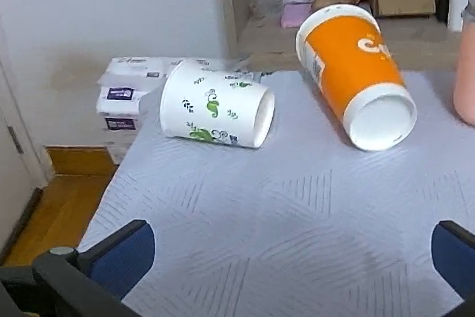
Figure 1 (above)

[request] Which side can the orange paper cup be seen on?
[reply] Right
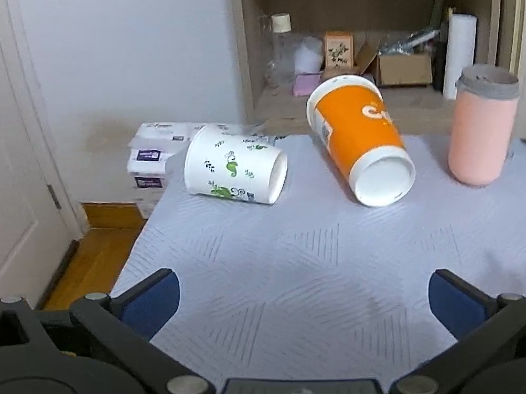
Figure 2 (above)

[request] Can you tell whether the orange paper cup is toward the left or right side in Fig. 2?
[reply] Right
